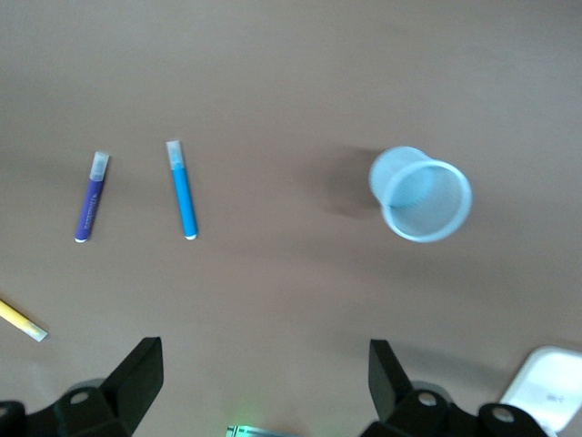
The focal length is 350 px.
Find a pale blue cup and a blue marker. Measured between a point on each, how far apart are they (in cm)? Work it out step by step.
Pale blue cup: at (423, 193), depth ≈ 45.5 cm
Blue marker: at (175, 152), depth ≈ 44.1 cm
Offset in the image plane ≈ 32.1 cm
Depth offset = 45.5 - 44.1 = 1.4 cm
Distance = √(offset in the image plane² + depth offset²) = √(32.1² + 1.4²) = 32.1 cm
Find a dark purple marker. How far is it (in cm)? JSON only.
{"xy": [100, 161], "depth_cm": 44.1}
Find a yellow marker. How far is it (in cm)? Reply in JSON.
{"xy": [9, 313], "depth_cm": 52.6}
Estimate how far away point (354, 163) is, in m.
0.450
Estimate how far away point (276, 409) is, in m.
0.612
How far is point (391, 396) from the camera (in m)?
0.116
